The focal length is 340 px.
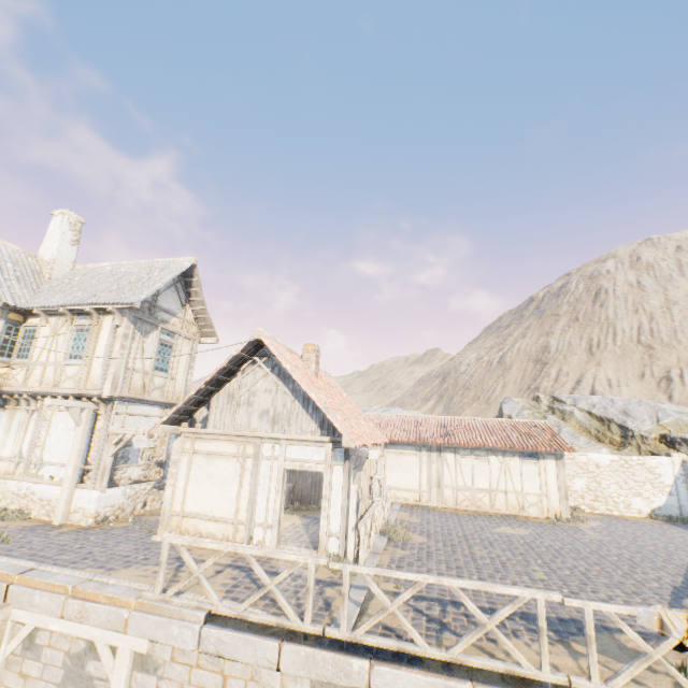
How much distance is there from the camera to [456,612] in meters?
6.75

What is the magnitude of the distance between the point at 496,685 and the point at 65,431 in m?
14.0

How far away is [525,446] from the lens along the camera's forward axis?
15984mm

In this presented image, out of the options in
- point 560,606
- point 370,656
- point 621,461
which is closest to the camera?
point 370,656

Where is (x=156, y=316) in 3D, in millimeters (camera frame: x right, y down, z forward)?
(-7362, -1076, 13500)

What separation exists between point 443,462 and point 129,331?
49.3ft

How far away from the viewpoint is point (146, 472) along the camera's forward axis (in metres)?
13.2

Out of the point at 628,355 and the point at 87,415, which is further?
the point at 628,355

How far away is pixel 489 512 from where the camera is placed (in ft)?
53.3

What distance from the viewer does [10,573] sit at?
6.93 meters

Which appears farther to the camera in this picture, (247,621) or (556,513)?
(556,513)

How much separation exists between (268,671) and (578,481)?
62.5ft

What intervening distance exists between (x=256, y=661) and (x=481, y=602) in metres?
4.63

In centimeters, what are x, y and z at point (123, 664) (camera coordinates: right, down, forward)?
(-377, 548, 587)

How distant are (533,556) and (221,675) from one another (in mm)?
9117

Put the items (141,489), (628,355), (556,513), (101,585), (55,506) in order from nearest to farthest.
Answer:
(101,585) < (55,506) < (141,489) < (556,513) < (628,355)

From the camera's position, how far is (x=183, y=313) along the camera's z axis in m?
15.0

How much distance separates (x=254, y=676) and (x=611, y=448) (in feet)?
74.8

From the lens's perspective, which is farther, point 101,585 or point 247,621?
point 101,585

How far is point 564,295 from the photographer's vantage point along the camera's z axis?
235 feet

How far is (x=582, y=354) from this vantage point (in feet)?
170

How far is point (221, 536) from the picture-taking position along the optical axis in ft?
31.9

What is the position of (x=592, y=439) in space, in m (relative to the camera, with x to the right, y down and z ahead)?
(16.30, 6.23, 22.53)
